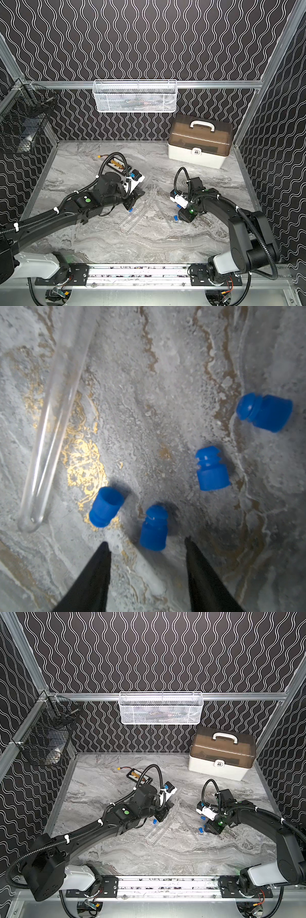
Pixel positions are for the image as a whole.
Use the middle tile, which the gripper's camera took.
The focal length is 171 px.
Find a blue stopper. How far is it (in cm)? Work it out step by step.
Pixel: (153, 526)
Opposite edges: (142, 525), (168, 529)
Apparent size = √((168 − 142)² + (529 − 525)²) = 26 px
Actual size ≈ 1.5 cm
Depth = focal length × actual size ÷ apparent size = 171 × 1.5 ÷ 26 = 9.9 cm
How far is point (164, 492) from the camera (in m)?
0.106
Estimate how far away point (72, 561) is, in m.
0.120
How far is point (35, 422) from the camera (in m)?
0.107
